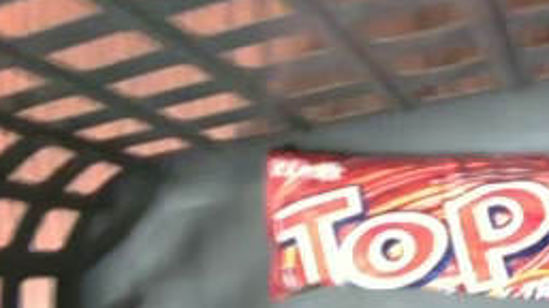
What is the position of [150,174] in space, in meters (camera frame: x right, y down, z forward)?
(-0.045, 0.008, 0.269)

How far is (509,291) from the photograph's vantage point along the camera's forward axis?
7.40 inches

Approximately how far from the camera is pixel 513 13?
0.160 meters

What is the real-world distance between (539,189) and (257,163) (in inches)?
4.03

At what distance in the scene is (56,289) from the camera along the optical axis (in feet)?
0.880

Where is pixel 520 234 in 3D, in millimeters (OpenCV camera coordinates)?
(70, 23, 189)

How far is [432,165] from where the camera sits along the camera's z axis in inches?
8.43

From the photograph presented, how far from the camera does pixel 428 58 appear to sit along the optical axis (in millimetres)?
185

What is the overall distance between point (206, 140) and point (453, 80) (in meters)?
0.089

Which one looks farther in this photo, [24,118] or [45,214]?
[45,214]

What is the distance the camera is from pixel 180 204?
270 mm

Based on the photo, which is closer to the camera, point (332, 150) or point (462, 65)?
point (462, 65)

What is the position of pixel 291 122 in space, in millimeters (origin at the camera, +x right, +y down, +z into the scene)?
(6, -10, 230)

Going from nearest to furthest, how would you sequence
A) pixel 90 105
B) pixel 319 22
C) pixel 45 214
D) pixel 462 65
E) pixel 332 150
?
pixel 319 22, pixel 462 65, pixel 90 105, pixel 332 150, pixel 45 214

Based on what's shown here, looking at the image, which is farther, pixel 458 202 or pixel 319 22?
pixel 458 202

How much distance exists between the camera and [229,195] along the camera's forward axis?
0.856ft

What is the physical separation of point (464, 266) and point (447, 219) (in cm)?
1.6

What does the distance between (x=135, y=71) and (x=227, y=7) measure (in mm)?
43

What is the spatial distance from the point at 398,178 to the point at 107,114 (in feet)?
0.296

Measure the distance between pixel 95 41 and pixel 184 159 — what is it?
9.5cm

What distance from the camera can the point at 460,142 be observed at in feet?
0.725

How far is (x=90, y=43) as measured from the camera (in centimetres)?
17.2

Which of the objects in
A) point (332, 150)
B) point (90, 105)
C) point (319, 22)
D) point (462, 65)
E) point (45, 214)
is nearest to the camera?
point (319, 22)
